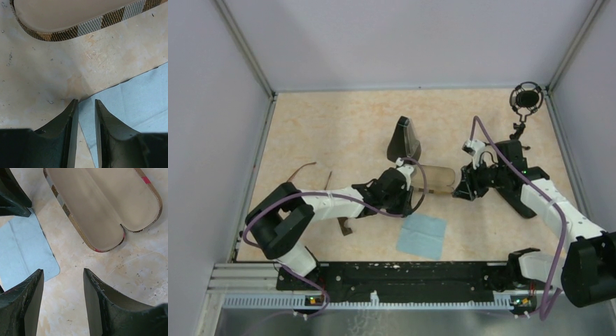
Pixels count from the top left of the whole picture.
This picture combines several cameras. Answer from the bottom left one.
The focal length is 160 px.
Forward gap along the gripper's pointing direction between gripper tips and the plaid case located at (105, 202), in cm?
about 12.5 centimeters
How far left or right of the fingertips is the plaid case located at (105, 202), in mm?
right by 62 millimeters
